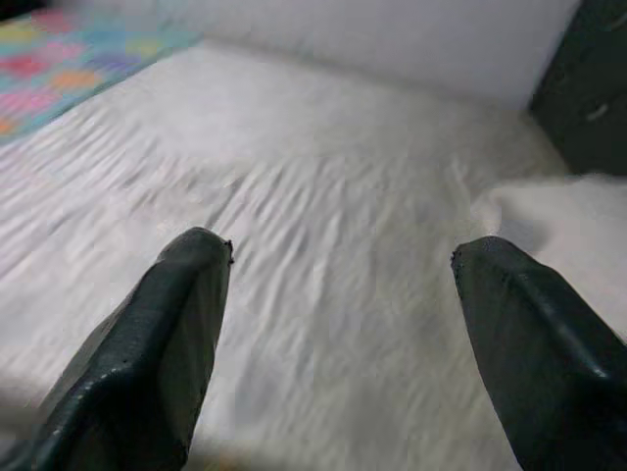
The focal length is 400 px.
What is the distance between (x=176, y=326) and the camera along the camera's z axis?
64 mm

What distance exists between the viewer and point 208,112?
1028 mm

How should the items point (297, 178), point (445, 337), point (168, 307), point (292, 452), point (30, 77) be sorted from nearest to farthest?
point (168, 307) < point (292, 452) < point (445, 337) < point (297, 178) < point (30, 77)

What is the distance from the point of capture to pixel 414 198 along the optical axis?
85.9 centimetres

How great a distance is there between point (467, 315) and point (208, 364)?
62 mm

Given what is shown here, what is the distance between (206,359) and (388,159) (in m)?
0.938

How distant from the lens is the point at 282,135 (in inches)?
38.83

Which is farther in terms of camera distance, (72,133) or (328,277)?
(72,133)

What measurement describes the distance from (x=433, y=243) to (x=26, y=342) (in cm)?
64.1

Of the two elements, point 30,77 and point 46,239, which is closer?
point 46,239

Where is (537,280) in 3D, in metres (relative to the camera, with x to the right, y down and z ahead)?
(0.041, 0.009, 0.074)

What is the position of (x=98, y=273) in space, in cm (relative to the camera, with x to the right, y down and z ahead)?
(-31.2, 5.9, 57.6)

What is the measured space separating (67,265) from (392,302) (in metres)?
0.486

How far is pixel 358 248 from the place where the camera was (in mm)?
705

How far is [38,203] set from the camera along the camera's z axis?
672 mm

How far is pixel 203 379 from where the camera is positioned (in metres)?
0.082

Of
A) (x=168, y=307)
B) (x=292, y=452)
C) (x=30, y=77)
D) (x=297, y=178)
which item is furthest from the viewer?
(x=30, y=77)

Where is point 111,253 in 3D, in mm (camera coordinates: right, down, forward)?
(-311, 32, 609)

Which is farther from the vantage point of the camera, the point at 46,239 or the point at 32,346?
the point at 46,239

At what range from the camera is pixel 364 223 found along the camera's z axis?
0.766 m

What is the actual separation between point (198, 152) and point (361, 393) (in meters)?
0.612

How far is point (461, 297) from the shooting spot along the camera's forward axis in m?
0.101

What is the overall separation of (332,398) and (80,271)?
0.398 m
